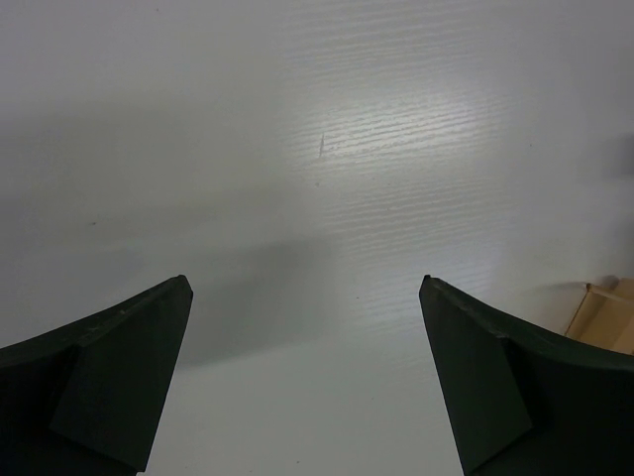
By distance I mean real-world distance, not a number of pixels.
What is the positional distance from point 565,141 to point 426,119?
0.094m

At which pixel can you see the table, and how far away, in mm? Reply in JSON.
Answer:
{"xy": [297, 119], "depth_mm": 205}

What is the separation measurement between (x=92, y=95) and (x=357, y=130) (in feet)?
0.435

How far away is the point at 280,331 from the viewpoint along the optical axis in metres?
0.230

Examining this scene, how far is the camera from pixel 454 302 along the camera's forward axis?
0.115 meters

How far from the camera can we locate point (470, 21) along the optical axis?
0.690 ft

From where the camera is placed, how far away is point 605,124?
24.1 cm

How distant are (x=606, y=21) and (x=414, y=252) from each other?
0.574ft

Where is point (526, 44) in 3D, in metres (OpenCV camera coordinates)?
(0.117, -0.111, 0.219)

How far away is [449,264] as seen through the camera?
24.2cm

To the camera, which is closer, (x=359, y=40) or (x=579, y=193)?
(x=359, y=40)

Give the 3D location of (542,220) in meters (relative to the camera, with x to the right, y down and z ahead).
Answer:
(0.142, -0.011, 0.248)

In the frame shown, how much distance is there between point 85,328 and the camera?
9.5cm

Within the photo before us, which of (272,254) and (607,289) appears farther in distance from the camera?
(607,289)

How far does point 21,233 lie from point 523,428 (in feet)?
0.740

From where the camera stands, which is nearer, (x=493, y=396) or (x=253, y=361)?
(x=493, y=396)

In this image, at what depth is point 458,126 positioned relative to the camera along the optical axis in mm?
223

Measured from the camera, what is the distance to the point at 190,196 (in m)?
0.203
